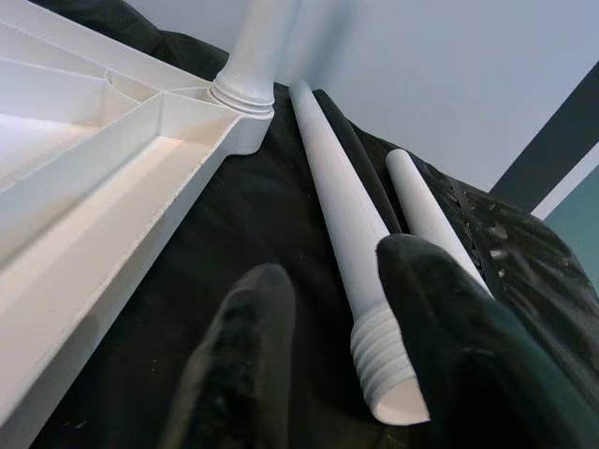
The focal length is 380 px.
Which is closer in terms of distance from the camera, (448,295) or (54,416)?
(448,295)

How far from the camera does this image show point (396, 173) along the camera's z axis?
36.4 cm

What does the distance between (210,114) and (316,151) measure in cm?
8.6

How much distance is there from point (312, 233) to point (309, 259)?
29 mm

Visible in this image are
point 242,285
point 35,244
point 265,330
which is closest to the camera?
point 265,330

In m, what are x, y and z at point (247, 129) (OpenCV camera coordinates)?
(-0.040, -0.069, 0.284)

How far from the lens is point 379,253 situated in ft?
0.325

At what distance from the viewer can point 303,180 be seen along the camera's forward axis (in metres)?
0.313

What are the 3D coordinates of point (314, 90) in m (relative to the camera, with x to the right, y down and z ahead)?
(0.021, -0.189, 0.548)

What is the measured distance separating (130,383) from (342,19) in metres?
0.520

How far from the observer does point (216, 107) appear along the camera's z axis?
0.268 metres

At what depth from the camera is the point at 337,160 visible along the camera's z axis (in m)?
0.281

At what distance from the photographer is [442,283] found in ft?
0.227

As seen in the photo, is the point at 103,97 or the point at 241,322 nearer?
the point at 241,322

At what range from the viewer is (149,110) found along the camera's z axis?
24.3cm

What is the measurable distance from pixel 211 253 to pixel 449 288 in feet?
0.501

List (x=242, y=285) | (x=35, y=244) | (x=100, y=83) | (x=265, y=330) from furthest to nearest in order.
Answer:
(x=100, y=83), (x=35, y=244), (x=242, y=285), (x=265, y=330)

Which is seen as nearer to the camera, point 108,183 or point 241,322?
point 241,322

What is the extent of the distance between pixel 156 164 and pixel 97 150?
0.153 feet

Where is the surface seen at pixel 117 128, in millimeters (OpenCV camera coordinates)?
(-102, -51, 209)

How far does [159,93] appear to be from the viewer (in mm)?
254

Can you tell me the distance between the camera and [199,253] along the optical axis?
0.197 m
